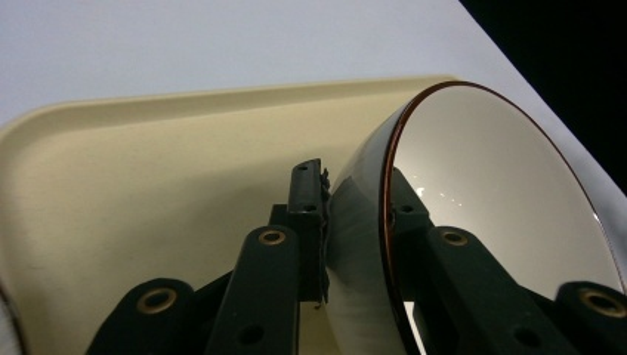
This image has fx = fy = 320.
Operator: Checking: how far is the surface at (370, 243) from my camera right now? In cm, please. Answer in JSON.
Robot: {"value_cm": 7.8}
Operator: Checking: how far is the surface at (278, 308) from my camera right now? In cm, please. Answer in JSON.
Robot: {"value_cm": 5.3}
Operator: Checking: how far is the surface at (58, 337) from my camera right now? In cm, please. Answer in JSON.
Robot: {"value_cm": 10.7}
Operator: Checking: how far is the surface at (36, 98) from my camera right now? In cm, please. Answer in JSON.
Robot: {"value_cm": 14.5}
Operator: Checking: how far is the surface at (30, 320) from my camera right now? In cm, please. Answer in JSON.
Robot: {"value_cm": 10.5}
